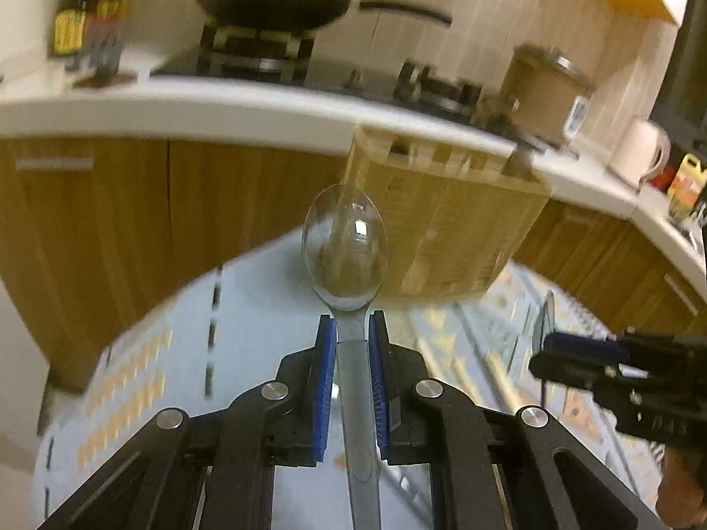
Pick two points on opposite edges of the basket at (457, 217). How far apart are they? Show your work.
Actual span ≈ 15.2 cm
Edge pixels: (419, 301), (455, 146)
Span in pixels = √((455 − 419)² + (301 − 146)²) = 159 px
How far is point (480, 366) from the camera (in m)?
0.281
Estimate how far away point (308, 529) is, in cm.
14.9
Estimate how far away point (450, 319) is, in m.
0.320
